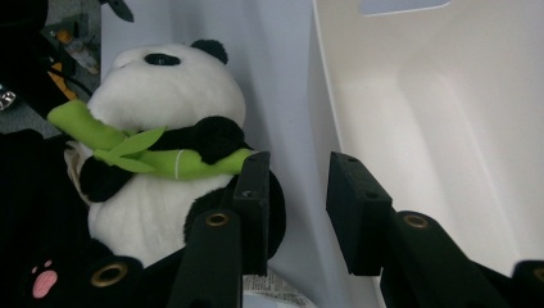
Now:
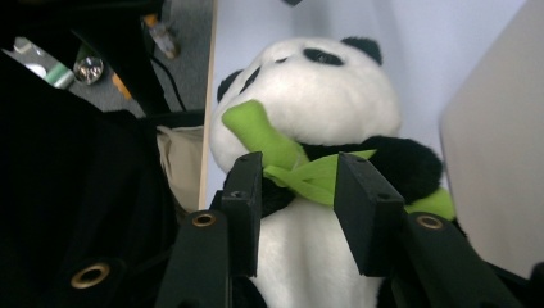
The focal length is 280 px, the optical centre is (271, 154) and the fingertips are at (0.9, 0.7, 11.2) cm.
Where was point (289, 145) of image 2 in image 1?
[113, 132]
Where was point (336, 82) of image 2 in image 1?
[165, 79]
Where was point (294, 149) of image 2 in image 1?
[118, 134]
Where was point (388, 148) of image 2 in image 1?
[199, 125]
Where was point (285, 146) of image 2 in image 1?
[108, 133]
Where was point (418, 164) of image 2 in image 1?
[215, 133]
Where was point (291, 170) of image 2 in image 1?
[111, 150]
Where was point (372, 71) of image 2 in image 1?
[205, 67]
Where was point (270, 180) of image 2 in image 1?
[102, 162]
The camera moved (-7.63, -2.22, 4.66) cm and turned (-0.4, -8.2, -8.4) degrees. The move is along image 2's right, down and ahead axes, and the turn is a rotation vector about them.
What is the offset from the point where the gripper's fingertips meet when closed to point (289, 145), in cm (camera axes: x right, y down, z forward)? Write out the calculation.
Same point in image 1: (113, 132)
Lens distortion: small
With the camera's turn undone = (113, 132) rotated by (0.4, 8.2, 8.4) degrees = (167, 113)
Parallax in x = 167 - 289 = -122 px
Pixels from centre = 167 - 271 = -104 px
Depth = (focal length * move right - pixels from centre * move ahead) / parallax = (280 * (-7.63) - (-104) * 4.66) / (-122) = (-2136.4 - (-484.64)) / (-122) = -1651.76 / (-122) = 13.5 cm
Right of the camera = (x - centre x) * depth / focal length = (289 - 271) * 13.5 / 280 = 0.9 cm
Down from the camera = (y - centre y) * depth / focal length = (145 - 154) * 13.5 / 280 = -0.4 cm
From the fingertips = (right, down, depth) - fingertips = (0.9, -0.4, 13.5) - (0.9, 0.7, 11.2) = (0.0, -1.1, 2.3) cm
If I closed now, would that point be between the fingertips? no
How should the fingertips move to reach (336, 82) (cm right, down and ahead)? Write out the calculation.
Same point in image 1: (165, 79)
Lens distortion: small
With the camera's turn undone = (165, 79) rotated by (0.4, 8.2, 8.4) degrees = (220, 69)
Parallax in x = 220 - 336 = -116 px
Pixels from centre = 220 - 271 = -51 px
Depth = (focal length * move right - pixels from centre * move ahead) / parallax = (280 * (-7.63) - (-51) * 4.66) / (-116) = (-2136.4 - (-237.66)) / (-116) = -1898.74 / (-116) = 16.4 cm
Right of the camera = (x - centre x) * depth / focal length = (336 - 271) * 16.4 / 280 = 3.8 cm
Down from the camera = (y - centre y) * depth / focal length = (82 - 154) * 16.4 / 280 = -4.2 cm
From the fingertips = (right, down, depth) - fingertips = (3.8, -4.2, 16.4) - (0.9, 0.7, 11.2) = (2.9, -4.9, 5.2) cm
If I closed now, would that point be between the fingertips? no
